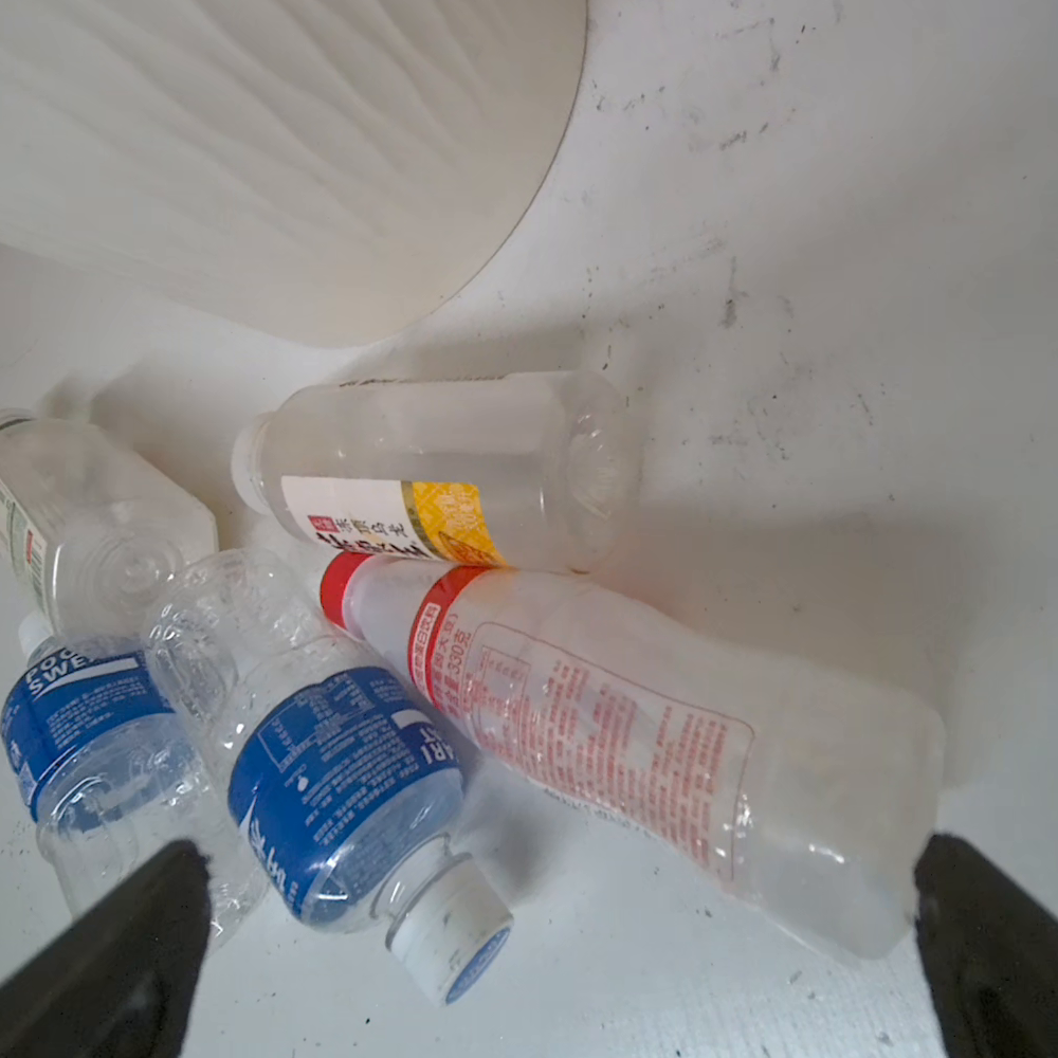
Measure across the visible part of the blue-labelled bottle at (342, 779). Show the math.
Real span ≈ 17.7 cm
Edge pixels: (209, 558), (468, 987)
Span in pixels = sqrt((468 - 209)^2 + (987 - 558)^2) = 501 px
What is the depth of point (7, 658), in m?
0.41
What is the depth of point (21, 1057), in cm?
6.3
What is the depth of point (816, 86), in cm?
23.3
